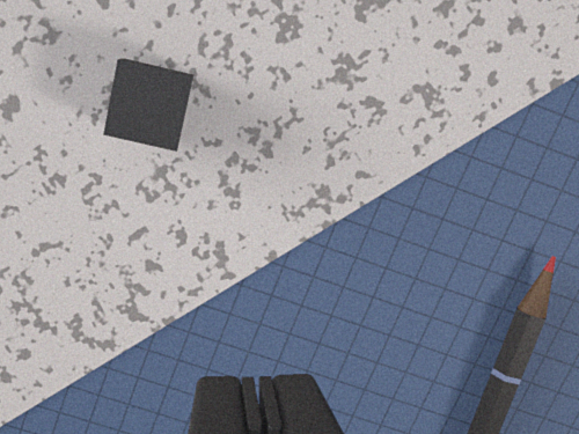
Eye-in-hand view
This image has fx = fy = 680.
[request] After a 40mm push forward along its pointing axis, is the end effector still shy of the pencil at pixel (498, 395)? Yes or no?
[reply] Yes
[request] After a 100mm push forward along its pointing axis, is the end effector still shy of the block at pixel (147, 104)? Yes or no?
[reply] No
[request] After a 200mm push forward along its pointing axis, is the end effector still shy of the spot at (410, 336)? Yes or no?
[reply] No
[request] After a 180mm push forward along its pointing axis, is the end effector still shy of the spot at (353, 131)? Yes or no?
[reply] No
